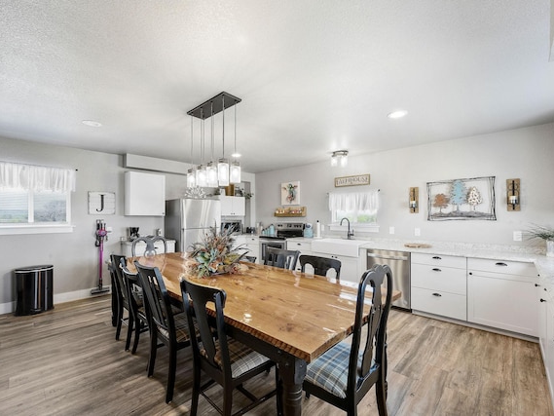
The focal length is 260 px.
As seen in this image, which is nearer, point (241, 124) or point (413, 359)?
point (413, 359)

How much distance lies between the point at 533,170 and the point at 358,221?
7.61ft

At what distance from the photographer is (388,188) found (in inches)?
172

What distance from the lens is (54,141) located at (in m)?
3.67

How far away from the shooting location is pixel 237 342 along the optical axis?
176 centimetres

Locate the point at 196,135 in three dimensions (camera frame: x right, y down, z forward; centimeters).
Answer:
(-108, -96, 346)

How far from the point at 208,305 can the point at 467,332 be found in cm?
308

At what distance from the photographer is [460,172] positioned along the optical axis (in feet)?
12.1

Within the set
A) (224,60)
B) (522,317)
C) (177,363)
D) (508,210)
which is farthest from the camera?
(508,210)

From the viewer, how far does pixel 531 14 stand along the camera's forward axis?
141cm

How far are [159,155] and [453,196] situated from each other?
4.71 meters

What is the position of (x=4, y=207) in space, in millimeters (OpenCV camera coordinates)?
(-3808, -16, 3556)

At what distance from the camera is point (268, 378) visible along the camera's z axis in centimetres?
215

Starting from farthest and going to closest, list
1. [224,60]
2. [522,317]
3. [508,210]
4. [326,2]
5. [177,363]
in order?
[508,210] > [522,317] > [177,363] > [224,60] > [326,2]

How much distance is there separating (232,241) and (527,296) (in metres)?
3.12

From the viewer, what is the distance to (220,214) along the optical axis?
556 cm

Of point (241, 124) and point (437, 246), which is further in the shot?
point (437, 246)

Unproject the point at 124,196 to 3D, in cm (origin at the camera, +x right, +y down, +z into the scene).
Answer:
(-270, -21, 454)

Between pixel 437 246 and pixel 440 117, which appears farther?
pixel 437 246

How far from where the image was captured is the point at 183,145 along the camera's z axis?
3942 millimetres

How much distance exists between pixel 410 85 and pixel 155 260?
122 inches

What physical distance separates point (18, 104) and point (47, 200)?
2.01 metres

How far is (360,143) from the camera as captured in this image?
392 centimetres
